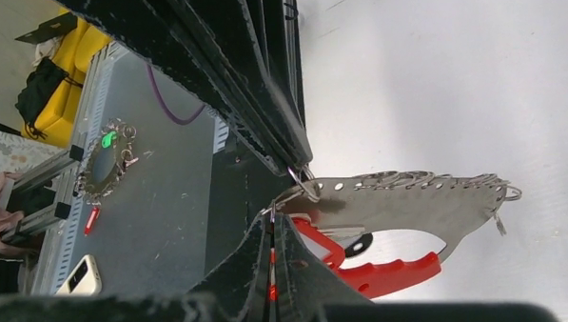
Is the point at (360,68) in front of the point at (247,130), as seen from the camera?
No.
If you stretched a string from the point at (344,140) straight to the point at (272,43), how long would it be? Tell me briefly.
Around 0.290 m, point to point.
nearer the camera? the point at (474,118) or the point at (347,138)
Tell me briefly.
The point at (474,118), I think.
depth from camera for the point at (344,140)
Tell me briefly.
0.441 m from the camera.
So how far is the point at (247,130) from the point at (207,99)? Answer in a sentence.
I get 0.018 m.
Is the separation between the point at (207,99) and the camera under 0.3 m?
Yes.
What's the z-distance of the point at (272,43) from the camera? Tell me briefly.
Roughly 0.160 m from the viewpoint.
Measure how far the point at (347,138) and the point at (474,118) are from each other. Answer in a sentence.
I get 0.126 m.
